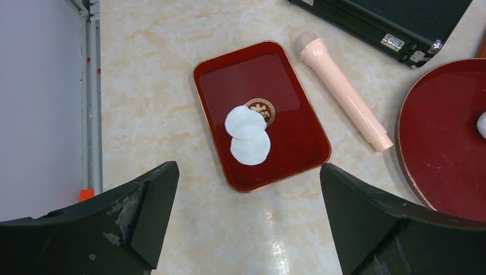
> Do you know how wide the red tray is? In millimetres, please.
169 mm
